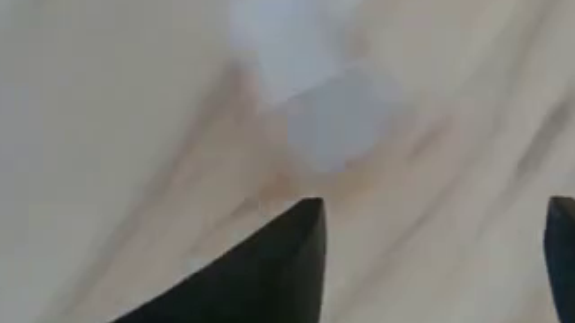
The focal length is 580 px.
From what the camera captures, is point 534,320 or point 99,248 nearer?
point 99,248

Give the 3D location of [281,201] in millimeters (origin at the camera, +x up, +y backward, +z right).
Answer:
(-12, -185, -1)

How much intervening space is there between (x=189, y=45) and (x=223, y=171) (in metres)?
0.039

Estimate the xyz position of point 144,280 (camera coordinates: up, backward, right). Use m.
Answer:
(-0.035, -0.183, -0.041)

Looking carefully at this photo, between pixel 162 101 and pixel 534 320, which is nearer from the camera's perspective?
pixel 162 101

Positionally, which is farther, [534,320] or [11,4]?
[534,320]

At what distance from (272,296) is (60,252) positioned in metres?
0.121

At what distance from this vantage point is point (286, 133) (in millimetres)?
183

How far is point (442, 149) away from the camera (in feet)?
0.622

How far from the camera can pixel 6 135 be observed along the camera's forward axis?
0.173 m

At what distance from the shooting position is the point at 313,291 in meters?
0.099

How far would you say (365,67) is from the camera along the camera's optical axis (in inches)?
7.20

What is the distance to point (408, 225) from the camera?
0.628 feet

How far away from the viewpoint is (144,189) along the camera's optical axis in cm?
17.9

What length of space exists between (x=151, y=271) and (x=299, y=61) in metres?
0.077

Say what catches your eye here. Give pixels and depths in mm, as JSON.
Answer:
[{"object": "block", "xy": [311, 85], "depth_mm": 182}]

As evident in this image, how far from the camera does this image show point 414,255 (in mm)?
193

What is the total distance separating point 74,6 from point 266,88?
58 mm
